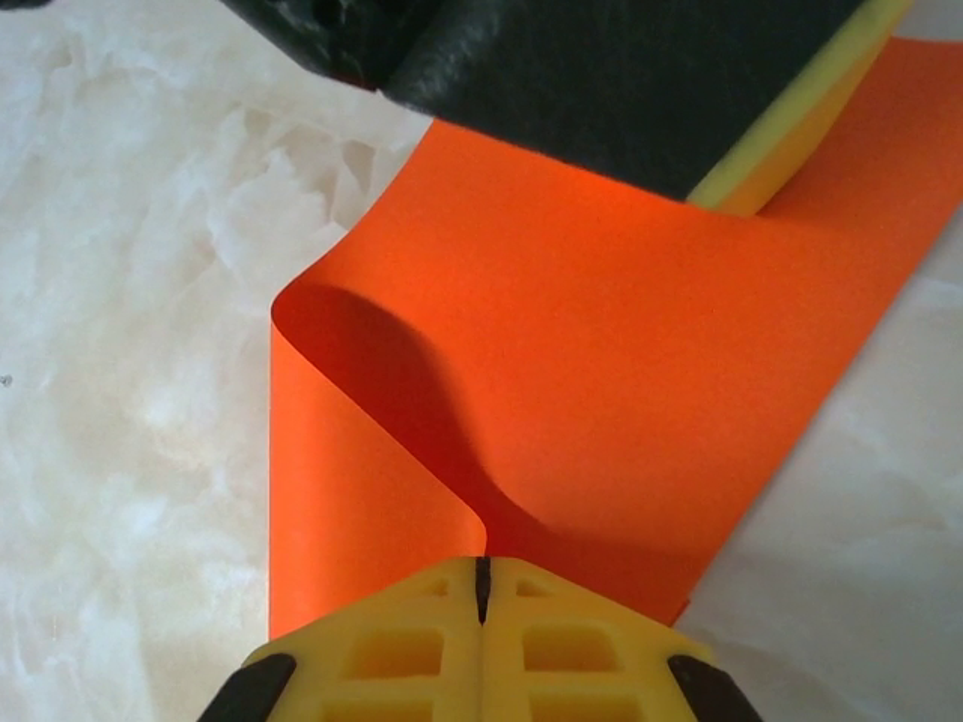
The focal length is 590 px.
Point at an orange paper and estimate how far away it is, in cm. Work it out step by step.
Position in the image: (557, 367)
Edge pixels: (274, 347), (871, 328)
Apparent span = √((871 - 274)² + (347 - 328)²) = 597 px
Real span ≈ 10.7 cm
Distance = focal length · real span / apparent span = 590 · 10.7 / 597 = 10.6 cm
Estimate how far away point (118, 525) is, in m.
0.139
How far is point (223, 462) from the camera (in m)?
0.133
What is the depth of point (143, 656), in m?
0.128
